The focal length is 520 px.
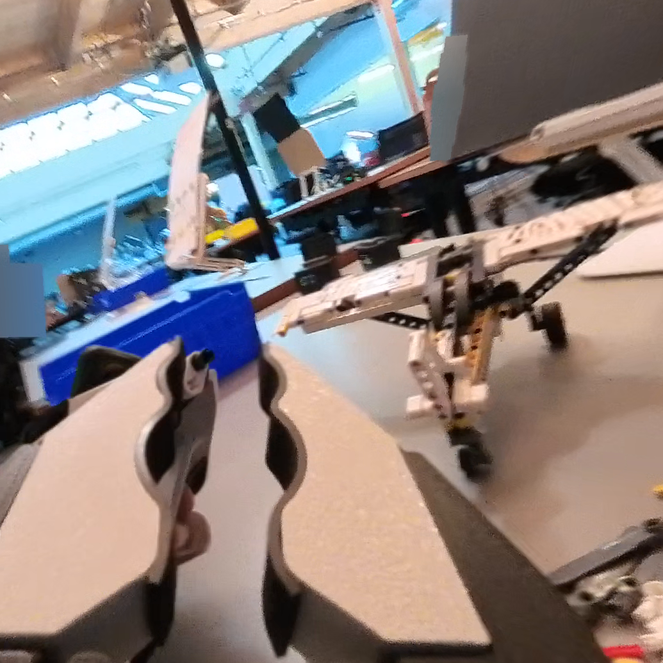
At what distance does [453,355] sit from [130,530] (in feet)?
0.916

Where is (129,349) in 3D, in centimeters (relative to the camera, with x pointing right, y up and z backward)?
(-24.3, -2.2, -58.2)

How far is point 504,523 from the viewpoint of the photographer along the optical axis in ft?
0.868

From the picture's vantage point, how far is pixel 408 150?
3.595 metres

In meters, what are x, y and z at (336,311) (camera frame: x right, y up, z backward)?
(-0.001, 0.014, -0.427)

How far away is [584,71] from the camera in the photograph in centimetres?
49.6

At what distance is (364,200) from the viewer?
281.9 cm

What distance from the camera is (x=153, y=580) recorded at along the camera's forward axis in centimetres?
6.3

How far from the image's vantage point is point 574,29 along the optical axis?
1.661ft

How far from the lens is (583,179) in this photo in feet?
6.386

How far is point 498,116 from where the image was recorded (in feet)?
1.871

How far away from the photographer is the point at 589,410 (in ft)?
1.112

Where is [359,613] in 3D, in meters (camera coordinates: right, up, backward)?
(0.003, -0.036, -0.064)
